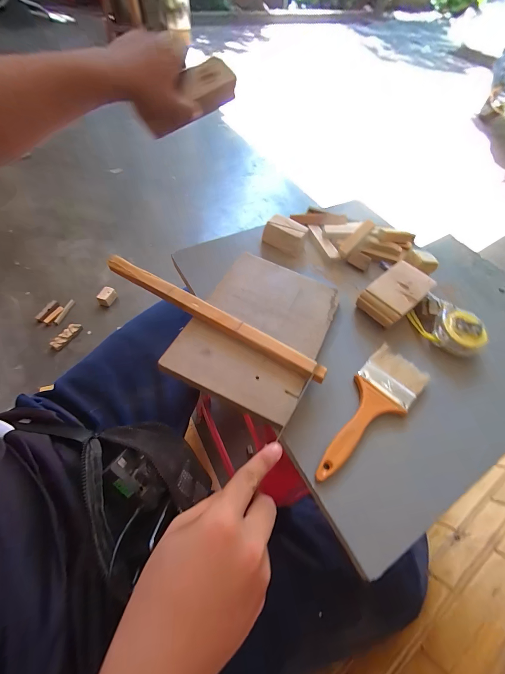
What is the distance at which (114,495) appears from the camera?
1.026 ft

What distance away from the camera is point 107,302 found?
3.280 feet

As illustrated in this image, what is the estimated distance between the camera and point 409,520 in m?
0.277

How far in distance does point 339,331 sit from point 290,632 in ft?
1.263

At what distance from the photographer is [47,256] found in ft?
3.703

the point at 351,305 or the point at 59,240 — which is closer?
the point at 351,305

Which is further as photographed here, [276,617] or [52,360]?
[52,360]

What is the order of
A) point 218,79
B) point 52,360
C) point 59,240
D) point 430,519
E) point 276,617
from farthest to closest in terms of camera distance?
point 59,240 → point 52,360 → point 218,79 → point 276,617 → point 430,519

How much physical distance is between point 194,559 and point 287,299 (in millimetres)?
299

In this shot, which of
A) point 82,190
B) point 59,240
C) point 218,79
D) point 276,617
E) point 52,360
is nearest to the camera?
point 276,617

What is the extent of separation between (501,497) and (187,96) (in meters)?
0.894

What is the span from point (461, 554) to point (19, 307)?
139.0 centimetres

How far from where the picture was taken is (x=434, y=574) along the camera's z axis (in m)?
0.465

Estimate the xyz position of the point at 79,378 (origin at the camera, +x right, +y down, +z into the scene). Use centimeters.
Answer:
(-27.4, 6.7, 44.8)

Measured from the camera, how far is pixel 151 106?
392 mm

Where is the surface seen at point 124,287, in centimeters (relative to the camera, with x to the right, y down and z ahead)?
(-46.9, -17.9, 103.6)

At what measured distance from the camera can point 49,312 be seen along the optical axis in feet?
3.167

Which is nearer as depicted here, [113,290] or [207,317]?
[207,317]

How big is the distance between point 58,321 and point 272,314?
35.39 inches

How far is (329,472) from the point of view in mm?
281

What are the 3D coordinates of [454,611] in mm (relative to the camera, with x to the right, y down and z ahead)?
(301, 409, 411)

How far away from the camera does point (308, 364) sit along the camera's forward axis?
1.035ft

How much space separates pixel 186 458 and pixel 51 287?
3.263 ft
